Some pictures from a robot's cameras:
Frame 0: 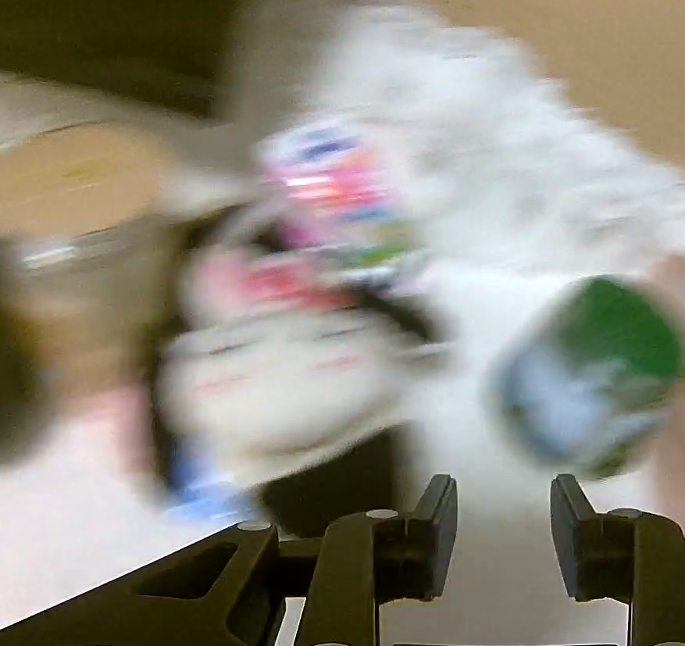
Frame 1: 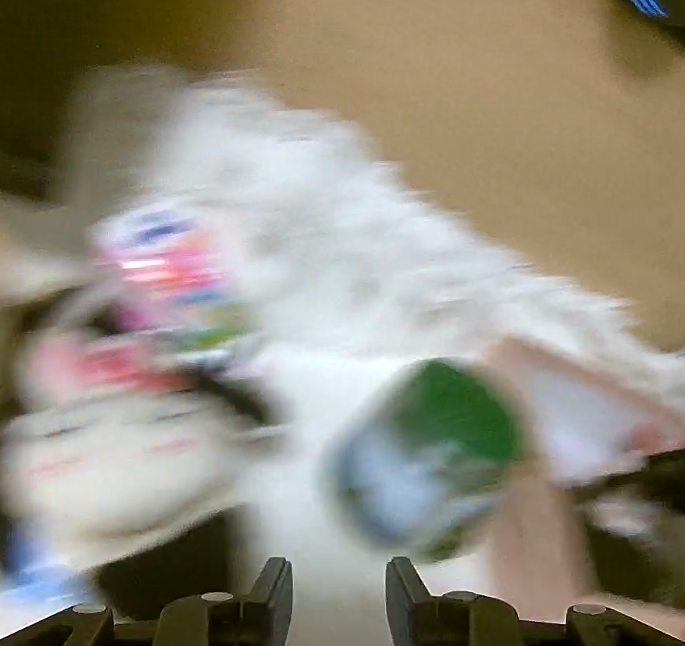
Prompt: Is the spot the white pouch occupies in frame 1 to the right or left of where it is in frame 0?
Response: left

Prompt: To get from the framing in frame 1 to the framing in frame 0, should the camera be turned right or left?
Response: left

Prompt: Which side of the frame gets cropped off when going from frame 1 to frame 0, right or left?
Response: right

